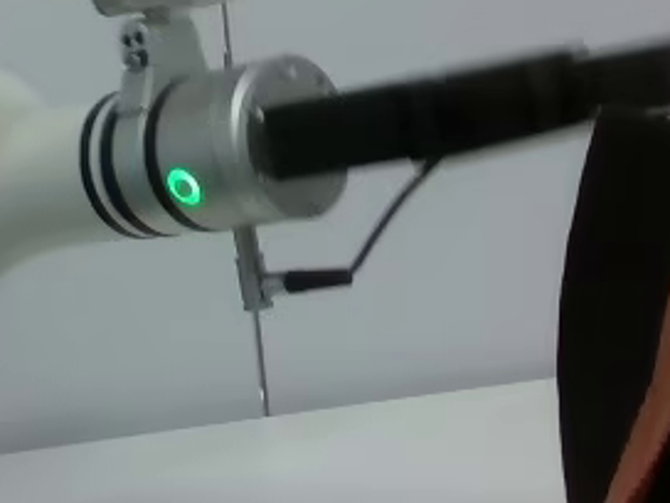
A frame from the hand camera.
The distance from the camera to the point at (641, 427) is 0.358 metres.
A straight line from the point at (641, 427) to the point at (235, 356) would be 0.538 metres long.
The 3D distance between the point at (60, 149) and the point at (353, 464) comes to 0.274 metres.
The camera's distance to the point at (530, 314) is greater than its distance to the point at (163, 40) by 0.349 metres.
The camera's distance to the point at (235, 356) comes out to 0.880 metres.
